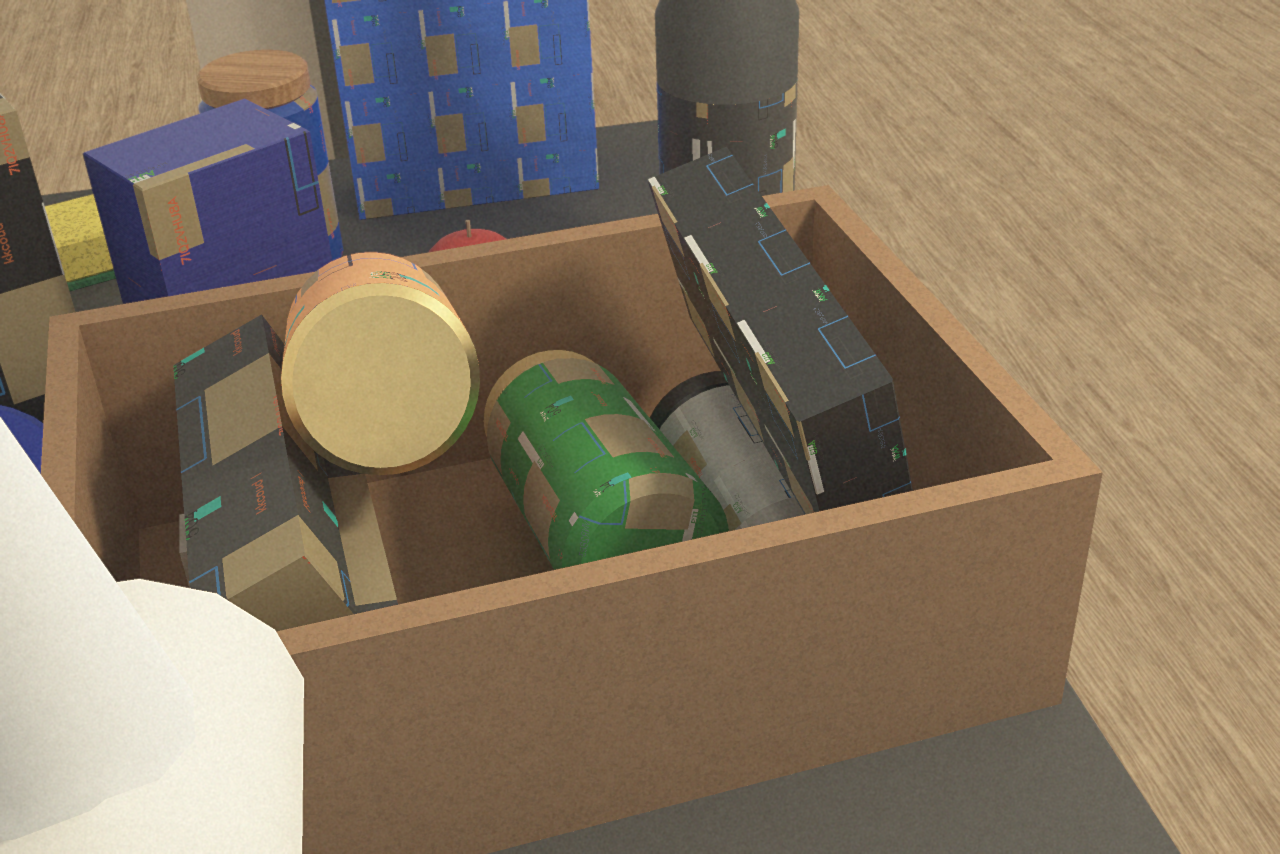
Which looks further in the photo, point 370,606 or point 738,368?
point 738,368

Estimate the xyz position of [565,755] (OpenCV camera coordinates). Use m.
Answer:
(-0.027, 0.121, 0.545)

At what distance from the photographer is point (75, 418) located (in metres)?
0.600

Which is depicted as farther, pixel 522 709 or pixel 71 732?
pixel 522 709

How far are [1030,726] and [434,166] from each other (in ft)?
1.883

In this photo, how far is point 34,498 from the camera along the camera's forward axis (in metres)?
0.279

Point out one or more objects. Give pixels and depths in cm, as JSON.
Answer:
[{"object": "can", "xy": [377, 365], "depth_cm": 55.2}]

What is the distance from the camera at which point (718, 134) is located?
2.545 feet

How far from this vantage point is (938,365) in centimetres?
63.6

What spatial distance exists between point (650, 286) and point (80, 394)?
0.897ft

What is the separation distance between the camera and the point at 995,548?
55.2 cm

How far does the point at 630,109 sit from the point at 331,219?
7.236 ft

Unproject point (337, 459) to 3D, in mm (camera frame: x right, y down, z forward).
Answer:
(-114, 12, 558)

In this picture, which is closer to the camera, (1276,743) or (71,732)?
(71,732)

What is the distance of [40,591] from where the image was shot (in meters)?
0.275

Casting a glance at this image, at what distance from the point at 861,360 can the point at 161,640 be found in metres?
0.290

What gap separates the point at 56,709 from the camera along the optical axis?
0.918ft

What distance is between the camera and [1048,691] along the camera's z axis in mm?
608
